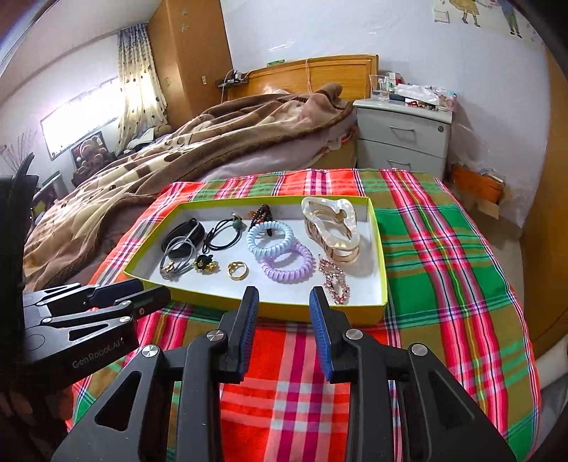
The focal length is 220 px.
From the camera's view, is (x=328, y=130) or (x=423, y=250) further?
(x=328, y=130)

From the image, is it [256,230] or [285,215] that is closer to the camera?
[256,230]

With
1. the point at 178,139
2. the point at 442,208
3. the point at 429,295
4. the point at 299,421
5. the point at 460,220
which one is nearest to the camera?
the point at 299,421

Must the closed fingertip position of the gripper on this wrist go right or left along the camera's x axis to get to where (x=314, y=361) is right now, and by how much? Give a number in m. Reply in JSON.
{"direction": "right", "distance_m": 0.024}

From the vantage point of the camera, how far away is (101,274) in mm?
251

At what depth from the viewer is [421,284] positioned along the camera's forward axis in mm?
177

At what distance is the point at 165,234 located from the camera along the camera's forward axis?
0.28 m

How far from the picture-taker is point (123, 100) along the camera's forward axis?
1.52m

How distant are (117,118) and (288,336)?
8.816ft

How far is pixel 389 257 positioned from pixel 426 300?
6.4 centimetres

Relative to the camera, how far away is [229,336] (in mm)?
80

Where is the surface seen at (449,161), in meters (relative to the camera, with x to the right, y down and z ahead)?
(0.781, -0.359, 0.754)

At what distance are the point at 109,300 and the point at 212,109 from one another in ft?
4.79

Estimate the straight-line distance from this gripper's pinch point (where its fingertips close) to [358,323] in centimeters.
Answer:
7.3

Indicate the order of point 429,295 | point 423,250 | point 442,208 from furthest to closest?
point 442,208
point 423,250
point 429,295

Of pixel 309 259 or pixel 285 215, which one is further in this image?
pixel 285 215

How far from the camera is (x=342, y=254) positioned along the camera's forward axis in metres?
0.20

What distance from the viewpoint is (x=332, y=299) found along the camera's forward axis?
18.5 centimetres

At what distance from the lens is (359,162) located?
872mm

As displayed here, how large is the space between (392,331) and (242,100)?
58.36 inches

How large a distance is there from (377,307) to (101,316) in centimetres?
18.0

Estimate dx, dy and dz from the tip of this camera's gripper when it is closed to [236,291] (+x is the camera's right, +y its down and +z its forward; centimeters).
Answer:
(-4.6, 1.5, 7.7)

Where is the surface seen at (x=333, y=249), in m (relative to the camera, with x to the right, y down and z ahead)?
(0.047, 0.010, 0.200)

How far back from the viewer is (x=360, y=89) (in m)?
0.95

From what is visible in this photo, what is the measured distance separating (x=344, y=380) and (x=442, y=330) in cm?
13.9

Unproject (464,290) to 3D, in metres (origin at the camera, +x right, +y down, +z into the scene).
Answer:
(0.182, 0.051, 0.158)

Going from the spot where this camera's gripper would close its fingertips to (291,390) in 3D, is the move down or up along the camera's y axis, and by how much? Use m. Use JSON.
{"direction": "down", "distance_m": 0.074}
